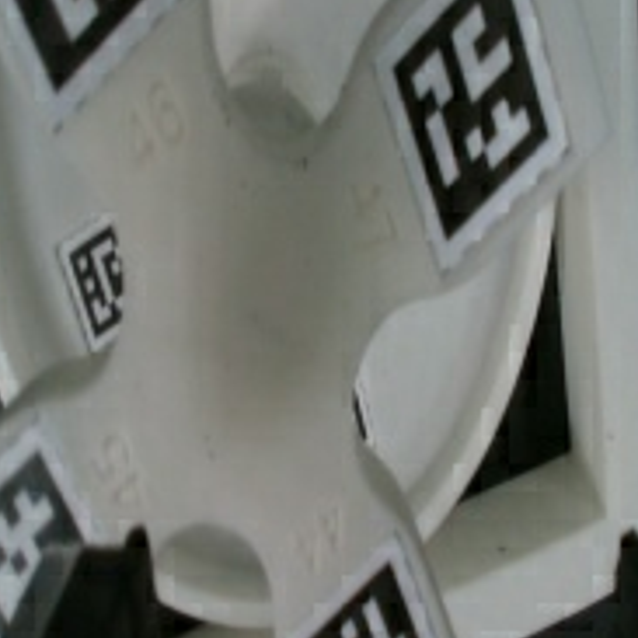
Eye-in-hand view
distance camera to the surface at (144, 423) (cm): 9.8
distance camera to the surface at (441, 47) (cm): 8.8
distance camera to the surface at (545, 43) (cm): 8.8
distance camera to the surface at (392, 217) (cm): 9.3
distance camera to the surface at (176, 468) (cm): 10.0
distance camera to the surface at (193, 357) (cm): 9.6
